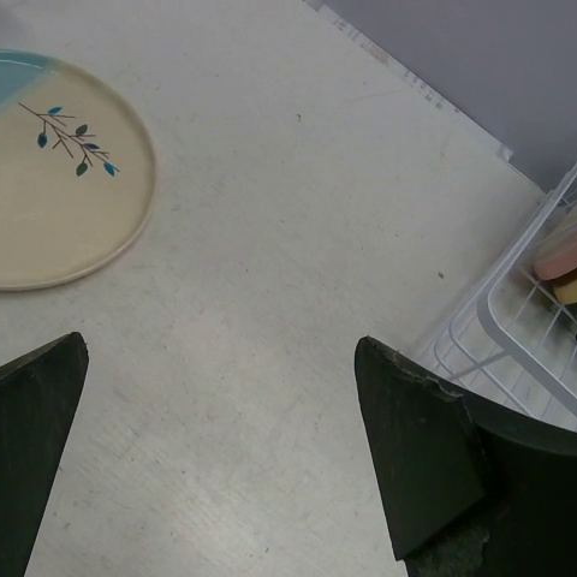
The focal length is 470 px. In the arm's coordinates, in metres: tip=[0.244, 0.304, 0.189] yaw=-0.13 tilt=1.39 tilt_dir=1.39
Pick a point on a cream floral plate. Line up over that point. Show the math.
Cream floral plate: at (4, 171)
Going straight down, the gripper lands at: (145, 446)
Gap right in the image ≈ -0.123 m
Gap up in the image ≈ 0.185 m
Image right, in the arm's axes = (cos(yaw), sin(yaw)) = (cos(-0.13), sin(-0.13)) = (0.992, -0.130)
Image up, in the arm's axes = (-sin(yaw), cos(yaw)) = (0.130, 0.992)
Move = gap right × image right + gap up × image up = -0.123 × (0.992, -0.130) + 0.185 × (0.130, 0.992) = (-0.098, 0.200) m
New position = tip + move = (0.244, 0.304) + (-0.098, 0.200) = (0.146, 0.504) m
Length of the move = √((-0.098)² + 0.200²) = 0.223 m
Lined up before the move (within 0.02 m)? 0.223 ≥ 0.02, so no
